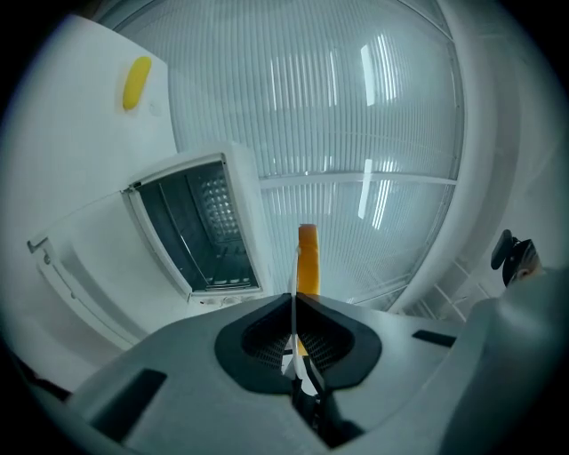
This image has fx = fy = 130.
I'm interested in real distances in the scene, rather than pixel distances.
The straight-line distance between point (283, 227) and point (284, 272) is 287 mm.
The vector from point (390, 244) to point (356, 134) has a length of 688 mm.
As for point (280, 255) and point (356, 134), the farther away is point (280, 255).
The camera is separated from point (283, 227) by 580 mm.
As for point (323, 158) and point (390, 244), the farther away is point (390, 244).
